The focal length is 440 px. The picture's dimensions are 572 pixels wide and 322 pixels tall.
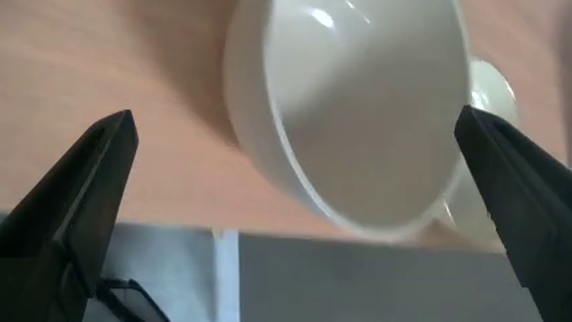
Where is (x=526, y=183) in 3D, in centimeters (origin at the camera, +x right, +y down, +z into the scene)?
(5.2, 0.5, 9.7)

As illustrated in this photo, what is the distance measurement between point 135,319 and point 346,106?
2.088 feet

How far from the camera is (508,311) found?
55.7 centimetres

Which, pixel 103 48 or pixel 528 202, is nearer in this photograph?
pixel 528 202

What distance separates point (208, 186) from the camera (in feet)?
0.649

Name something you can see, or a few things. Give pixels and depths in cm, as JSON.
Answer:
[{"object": "bowl", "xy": [355, 70], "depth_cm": 24.7}]

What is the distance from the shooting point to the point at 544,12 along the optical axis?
539 millimetres

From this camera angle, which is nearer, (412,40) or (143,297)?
(412,40)

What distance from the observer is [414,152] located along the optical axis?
0.230 m

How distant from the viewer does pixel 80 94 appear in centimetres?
15.9

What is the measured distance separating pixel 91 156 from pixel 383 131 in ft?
0.570

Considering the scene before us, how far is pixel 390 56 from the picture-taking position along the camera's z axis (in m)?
0.244

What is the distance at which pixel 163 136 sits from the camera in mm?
182

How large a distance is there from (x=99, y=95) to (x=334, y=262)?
67.4cm

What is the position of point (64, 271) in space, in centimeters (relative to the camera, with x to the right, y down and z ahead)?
(-4.1, 2.1, 7.9)

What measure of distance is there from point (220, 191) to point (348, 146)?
77mm

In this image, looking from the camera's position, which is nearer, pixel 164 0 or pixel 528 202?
pixel 528 202

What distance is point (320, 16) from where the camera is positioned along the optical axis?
235 mm
